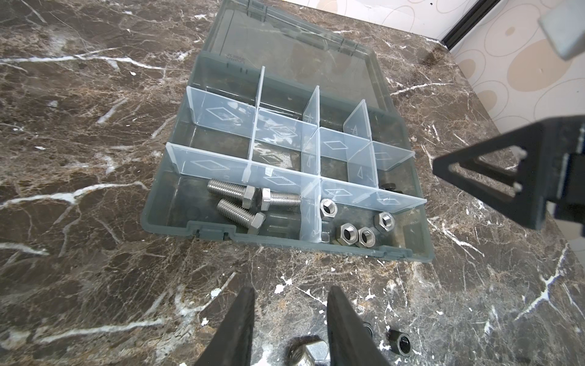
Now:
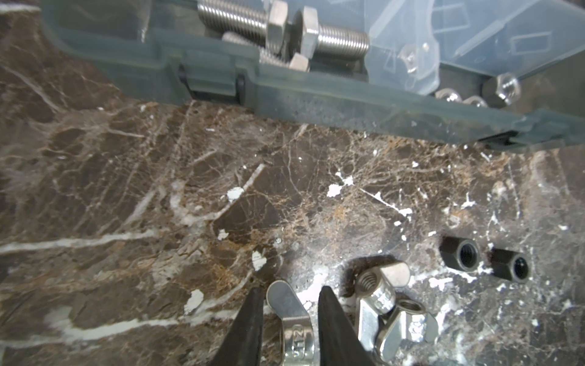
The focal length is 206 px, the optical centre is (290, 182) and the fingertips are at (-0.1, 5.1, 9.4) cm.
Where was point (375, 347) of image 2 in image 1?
out of view
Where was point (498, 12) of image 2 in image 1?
[364, 191]
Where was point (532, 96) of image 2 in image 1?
[401, 225]
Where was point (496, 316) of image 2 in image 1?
out of view
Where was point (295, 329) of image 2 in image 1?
out of view
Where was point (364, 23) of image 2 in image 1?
[298, 190]
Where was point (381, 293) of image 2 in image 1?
[304, 363]
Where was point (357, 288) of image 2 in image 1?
[290, 361]
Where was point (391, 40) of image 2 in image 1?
[312, 198]
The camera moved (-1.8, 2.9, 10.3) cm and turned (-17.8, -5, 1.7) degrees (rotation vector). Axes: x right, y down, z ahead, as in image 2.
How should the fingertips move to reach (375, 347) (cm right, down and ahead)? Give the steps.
Match in image 1: out of view, so can't triangulate
Estimated depth ≈ 11.8 cm
Right of the camera ≈ 4.9 cm
Down from the camera ≈ 8.9 cm
From the fingertips = (right, down, depth) - fingertips = (4.9, 8.9, 11.8) - (-0.1, 5.1, 9.4) = (5.0, 3.8, 2.4) cm
If I closed now, would that point be between the fingertips? no
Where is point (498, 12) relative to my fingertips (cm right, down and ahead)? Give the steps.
Match in image 1: (364, 191)
Lens distortion: small
Without the rotation = (364, 191) rotated by (17.8, 5, -1.7) degrees = (388, 122)
Disparity in x = 388 - 498 = -110 px
Pixels from centre = 388 - 290 = 98 px
Depth = (focal length * move right - pixels from centre * move ahead) / disparity = (206 * (-1.8) - 98 * 10.3) / (-110) = (-370.8 - 1009.4) / (-110) = -1380.2 / (-110) = 12.5 cm
Right of the camera ≈ 12.7 cm
Down from the camera ≈ -9.7 cm
From the fingertips = (right, down, depth) - fingertips = (12.7, -9.7, 12.5) - (-0.1, 5.1, 9.4) = (12.8, -14.8, 3.1) cm
If I closed now, would that point be between the fingertips? no
